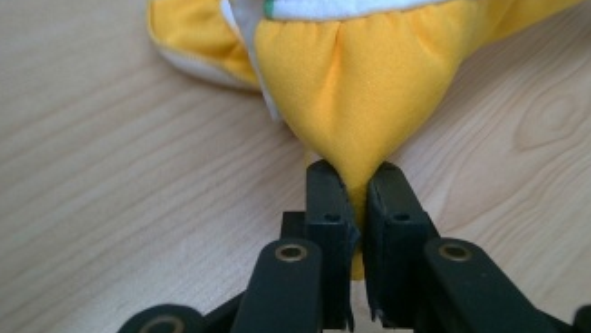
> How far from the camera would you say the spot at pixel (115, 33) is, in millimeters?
Close to 182 mm.
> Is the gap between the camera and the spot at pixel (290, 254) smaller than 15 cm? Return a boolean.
True
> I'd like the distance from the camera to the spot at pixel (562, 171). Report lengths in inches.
The spot at pixel (562, 171) sits about 6.4 in away.
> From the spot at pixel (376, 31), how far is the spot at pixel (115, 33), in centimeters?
Straight line: 13.8 cm.
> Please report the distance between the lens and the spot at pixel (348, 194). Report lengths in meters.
Roughly 0.097 m.
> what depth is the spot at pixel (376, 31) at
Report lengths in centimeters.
Close to 9.3 cm.
